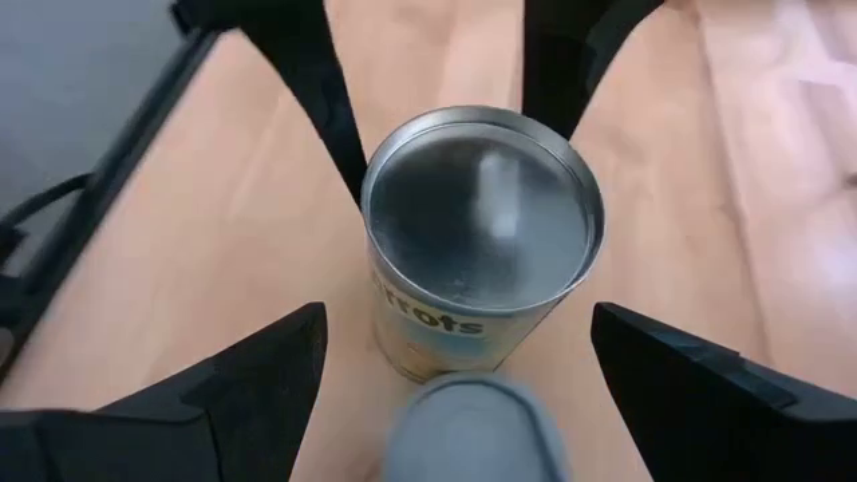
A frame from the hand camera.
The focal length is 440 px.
Q1. the can @ 484,206 less than 0.015 m from the end effector fingertips
(Y/N)
A1. N

